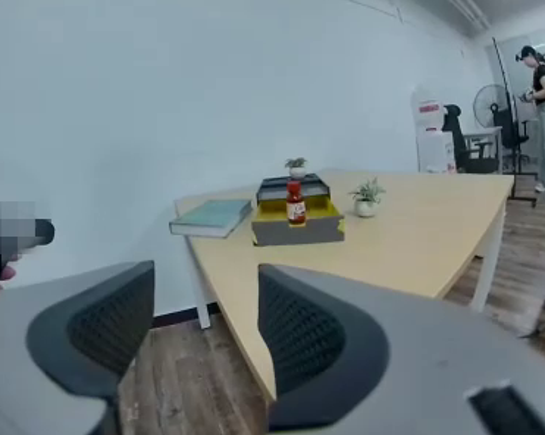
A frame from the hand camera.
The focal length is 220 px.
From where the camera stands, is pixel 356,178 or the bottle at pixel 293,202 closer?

The bottle at pixel 293,202

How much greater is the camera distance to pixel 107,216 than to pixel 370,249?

46.3 cm

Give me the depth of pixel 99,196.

87.4 cm

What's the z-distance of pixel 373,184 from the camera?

61.0 cm

